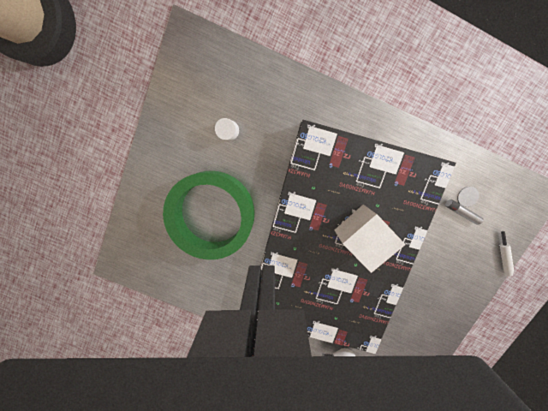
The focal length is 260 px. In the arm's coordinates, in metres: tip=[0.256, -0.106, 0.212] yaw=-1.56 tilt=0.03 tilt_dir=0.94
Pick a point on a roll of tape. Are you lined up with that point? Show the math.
Roll of tape: pixel (183, 232)
Where the gripper would land: (272, 203)
Offset right in the image ≈ -0.106 m
Offset up in the image ≈ -0.030 m
Image right, in the arm's axes = (cos(yaw), sin(yaw)) = (cos(-1.56), sin(-1.56)) = (0.011, -1.000)
Image up, in the arm's axes = (-sin(yaw), cos(yaw)) = (1.000, 0.011)
Move = offset right × image right + offset up × image up = -0.106 × (0.011, -1.000) + (-0.030) × (1.000, 0.011) = (-0.031, 0.106) m
Goal = tip + move = (0.256, -0.106) + (-0.031, 0.106) = (0.225, 0.000) m
Distance to move = √((-0.031)² + 0.106²) = 0.110 m
Lined up (within 0.02 m)? 0.110 ≥ 0.02, so no
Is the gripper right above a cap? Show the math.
Cap: pixel (226, 129)
Where the gripper would land: (272, 203)
Offset right in the image ≈ -0.047 m
Offset up in the image ≈ 0.086 m
Image right, in the arm's axes = (cos(yaw), sin(yaw)) = (cos(-1.56), sin(-1.56)) = (0.011, -1.000)
Image up, in the arm's axes = (-sin(yaw), cos(yaw)) = (1.000, 0.011)
Move = offset right × image right + offset up × image up = -0.047 × (0.011, -1.000) + 0.086 × (1.000, 0.011) = (0.085, 0.048) m
Goal = tip + move = (0.256, -0.106) + (0.085, 0.048) = (0.341, -0.058) m
Distance to move = √(0.085² + 0.048²) = 0.098 m
Lined up (within 0.02 m)? 0.098 ≥ 0.02, so no
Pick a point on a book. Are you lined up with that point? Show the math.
Book: pixel (323, 205)
Where the gripper would land: (272, 203)
Offset right in the image ≈ 0.056 m
Offset up in the image ≈ 0.004 m
Image right, in the arm's axes = (cos(yaw), sin(yaw)) = (cos(-1.56), sin(-1.56)) = (0.011, -1.000)
Image up, in the arm's axes = (-sin(yaw), cos(yaw)) = (1.000, 0.011)
Move = offset right × image right + offset up × image up = 0.056 × (0.011, -1.000) + 0.004 × (1.000, 0.011) = (0.005, -0.056) m
Goal = tip + move = (0.256, -0.106) + (0.005, -0.056) = (0.261, -0.162) m
Distance to move = √(0.005² + (-0.056)²) = 0.056 m
Lined up (within 0.02 m)? 0.056 ≥ 0.02, so no
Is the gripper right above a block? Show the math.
Block: pixel (368, 238)
Where the gripper would land: (272, 203)
Offset right in the image ≈ 0.093 m
Offset up in the image ≈ -0.019 m
Image right, in the arm's axes = (cos(yaw), sin(yaw)) = (cos(-1.56), sin(-1.56)) = (0.011, -1.000)
Image up, in the arm's axes = (-sin(yaw), cos(yaw)) = (1.000, 0.011)
Move = offset right × image right + offset up × image up = 0.093 × (0.011, -1.000) + (-0.019) × (1.000, 0.011) = (-0.018, -0.093) m
Goal = tip + move = (0.256, -0.106) + (-0.018, -0.093) = (0.238, -0.199) m
Distance to move = √((-0.018)² + (-0.093)²) = 0.095 m
Lined up (within 0.02 m)? 0.095 ≥ 0.02, so no
